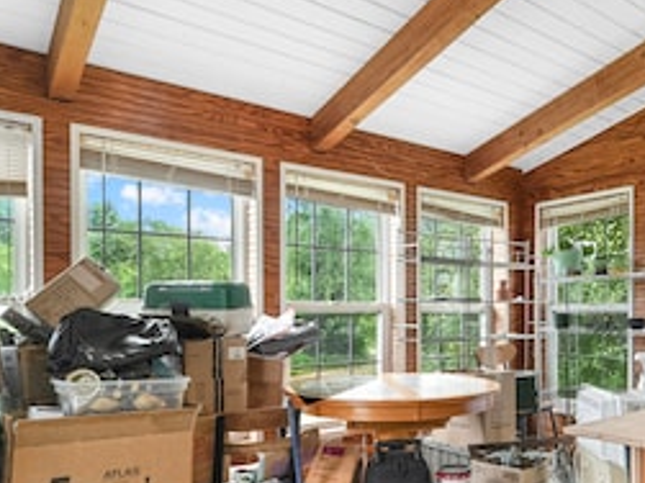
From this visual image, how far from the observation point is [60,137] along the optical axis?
11.4ft

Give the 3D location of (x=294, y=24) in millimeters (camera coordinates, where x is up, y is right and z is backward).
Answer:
(1080, -68, -3263)

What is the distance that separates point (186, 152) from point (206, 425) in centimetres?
166

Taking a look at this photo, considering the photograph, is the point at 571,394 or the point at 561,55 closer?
the point at 561,55

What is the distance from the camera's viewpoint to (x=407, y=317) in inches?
171

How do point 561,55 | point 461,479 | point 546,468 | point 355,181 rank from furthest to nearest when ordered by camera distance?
point 355,181 > point 561,55 > point 546,468 > point 461,479

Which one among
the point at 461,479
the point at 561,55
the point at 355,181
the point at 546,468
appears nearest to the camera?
the point at 461,479

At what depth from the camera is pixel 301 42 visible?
3.40m

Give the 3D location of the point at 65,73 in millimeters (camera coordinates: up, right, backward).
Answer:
(749, -1099, -3250)

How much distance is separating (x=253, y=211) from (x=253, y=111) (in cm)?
61

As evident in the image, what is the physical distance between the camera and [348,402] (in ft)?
7.13

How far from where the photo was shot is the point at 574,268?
410 centimetres

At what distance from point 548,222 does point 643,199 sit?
3.17 ft

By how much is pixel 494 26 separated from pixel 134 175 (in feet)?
7.05

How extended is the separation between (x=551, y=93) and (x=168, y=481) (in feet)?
11.0

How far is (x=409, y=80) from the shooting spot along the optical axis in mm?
3687

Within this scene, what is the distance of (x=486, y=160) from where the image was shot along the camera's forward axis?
15.0 feet

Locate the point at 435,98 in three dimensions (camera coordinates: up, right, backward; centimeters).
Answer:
(94, 82, -399)

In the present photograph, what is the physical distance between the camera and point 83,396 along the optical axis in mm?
2328

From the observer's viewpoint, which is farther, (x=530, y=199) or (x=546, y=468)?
(x=530, y=199)

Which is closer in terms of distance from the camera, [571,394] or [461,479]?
[461,479]

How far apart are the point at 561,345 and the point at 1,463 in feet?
12.9

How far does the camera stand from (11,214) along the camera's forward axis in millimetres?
3372
